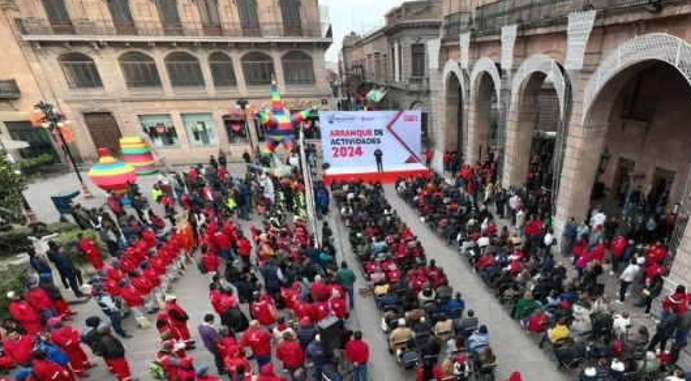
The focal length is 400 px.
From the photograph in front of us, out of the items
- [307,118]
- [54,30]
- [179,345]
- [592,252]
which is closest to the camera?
[179,345]

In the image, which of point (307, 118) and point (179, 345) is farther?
point (307, 118)

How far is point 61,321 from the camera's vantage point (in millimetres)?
11530

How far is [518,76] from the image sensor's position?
652 inches

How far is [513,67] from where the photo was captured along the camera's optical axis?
1702 cm

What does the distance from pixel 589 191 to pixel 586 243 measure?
248cm

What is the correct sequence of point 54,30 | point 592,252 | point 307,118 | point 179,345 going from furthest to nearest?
point 54,30 → point 307,118 → point 592,252 → point 179,345

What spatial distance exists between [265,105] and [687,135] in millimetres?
26200

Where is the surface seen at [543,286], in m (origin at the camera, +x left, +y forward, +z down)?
(-5.50, 9.69, 2.64)

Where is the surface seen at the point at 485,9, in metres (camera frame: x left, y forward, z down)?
(-7.47, 20.20, -8.91)

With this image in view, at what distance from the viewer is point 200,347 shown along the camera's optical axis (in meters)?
11.0

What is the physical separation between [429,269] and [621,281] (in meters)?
5.99

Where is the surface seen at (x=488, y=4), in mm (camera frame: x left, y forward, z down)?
(-7485, 19895, -9029)

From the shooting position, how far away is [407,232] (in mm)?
13875

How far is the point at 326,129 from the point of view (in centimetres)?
1639

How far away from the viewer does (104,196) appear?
26731mm

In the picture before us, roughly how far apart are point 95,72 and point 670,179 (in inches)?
1335

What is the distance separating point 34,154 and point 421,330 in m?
32.8

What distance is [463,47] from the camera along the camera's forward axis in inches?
849

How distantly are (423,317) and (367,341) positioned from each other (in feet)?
6.40

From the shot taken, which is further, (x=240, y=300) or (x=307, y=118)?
(x=307, y=118)

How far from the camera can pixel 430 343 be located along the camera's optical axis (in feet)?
26.5
